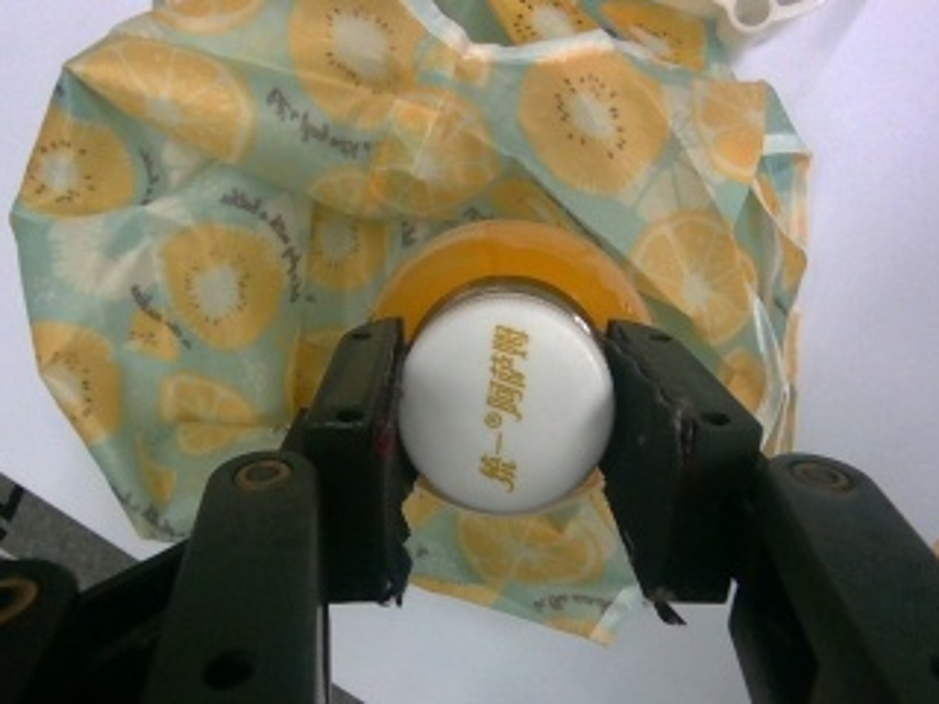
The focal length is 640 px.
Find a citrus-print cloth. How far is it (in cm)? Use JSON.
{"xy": [236, 221], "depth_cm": 22.3}
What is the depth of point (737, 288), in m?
0.215
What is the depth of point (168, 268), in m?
0.224
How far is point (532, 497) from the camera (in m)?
0.095
